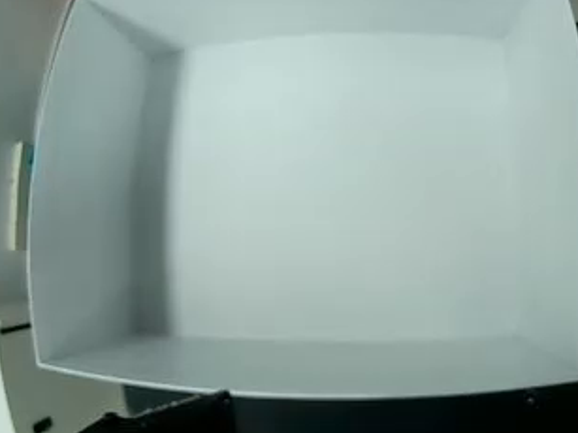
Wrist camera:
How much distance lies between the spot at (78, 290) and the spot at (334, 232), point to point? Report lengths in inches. About 8.9 inches apart.
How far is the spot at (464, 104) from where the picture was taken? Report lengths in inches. 12.9 inches or so.
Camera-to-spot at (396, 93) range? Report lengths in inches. Its depth is about 13.5 inches.
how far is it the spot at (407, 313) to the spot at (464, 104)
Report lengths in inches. Just about 7.7 inches.
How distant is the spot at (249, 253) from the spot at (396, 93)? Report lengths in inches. The distance is about 7.7 inches.
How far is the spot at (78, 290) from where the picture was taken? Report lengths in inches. I'd say 11.6 inches.
